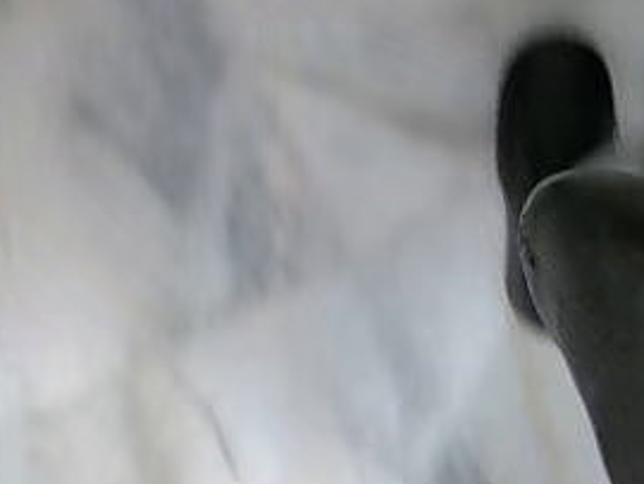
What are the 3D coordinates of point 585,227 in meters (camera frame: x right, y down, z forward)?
(0.024, -0.002, 0.096)

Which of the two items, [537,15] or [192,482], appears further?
[192,482]

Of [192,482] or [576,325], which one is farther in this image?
[192,482]

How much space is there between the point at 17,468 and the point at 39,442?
2.9 centimetres

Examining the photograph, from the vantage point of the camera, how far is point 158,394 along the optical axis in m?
0.694

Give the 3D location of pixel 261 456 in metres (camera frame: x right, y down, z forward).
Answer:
(-0.045, 0.151, 0.700)

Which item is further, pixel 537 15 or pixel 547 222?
pixel 537 15

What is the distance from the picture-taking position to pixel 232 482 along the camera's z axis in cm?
70.7

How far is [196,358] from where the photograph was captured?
2.249ft

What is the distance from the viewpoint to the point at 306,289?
667mm

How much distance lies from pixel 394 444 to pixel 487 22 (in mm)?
291

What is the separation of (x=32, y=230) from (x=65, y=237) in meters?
0.025

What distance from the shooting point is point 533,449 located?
26.88 inches

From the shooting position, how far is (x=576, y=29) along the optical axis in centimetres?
61.6

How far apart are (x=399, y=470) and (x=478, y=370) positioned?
91mm

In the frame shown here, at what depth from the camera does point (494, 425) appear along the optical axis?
2.234 ft

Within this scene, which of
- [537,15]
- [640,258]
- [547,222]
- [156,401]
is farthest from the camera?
[156,401]

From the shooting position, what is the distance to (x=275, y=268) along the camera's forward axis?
2.181 feet

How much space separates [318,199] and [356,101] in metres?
0.070

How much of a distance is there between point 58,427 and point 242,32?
320mm

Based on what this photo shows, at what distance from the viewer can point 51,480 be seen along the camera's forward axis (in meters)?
0.717

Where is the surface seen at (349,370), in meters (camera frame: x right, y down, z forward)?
(0.016, 0.087, 0.679)

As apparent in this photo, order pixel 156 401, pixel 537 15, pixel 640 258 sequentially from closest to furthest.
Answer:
pixel 640 258
pixel 537 15
pixel 156 401
